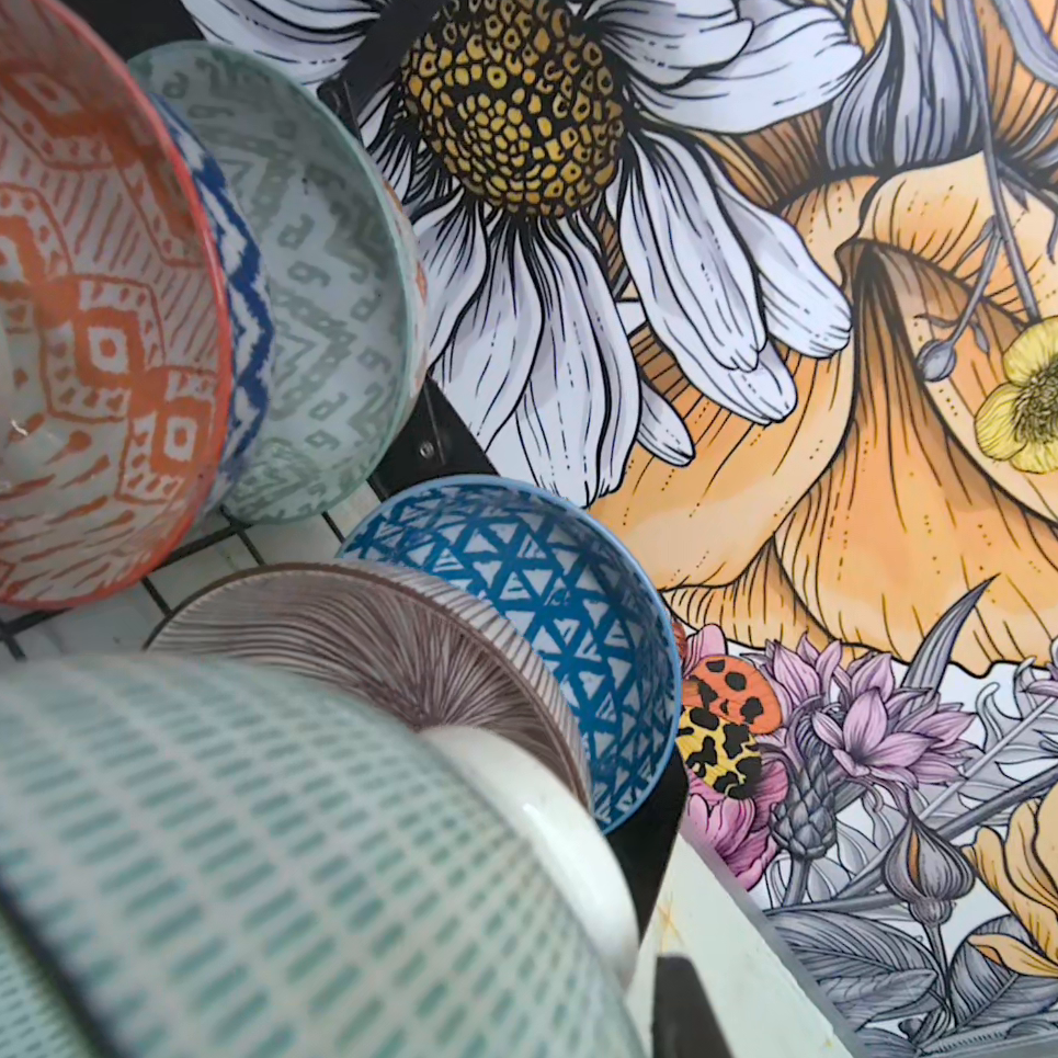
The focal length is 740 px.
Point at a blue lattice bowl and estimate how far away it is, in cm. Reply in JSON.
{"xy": [486, 533], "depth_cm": 25.6}
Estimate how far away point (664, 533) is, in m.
0.37
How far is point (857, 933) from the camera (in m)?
0.45
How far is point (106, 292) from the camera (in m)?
0.19
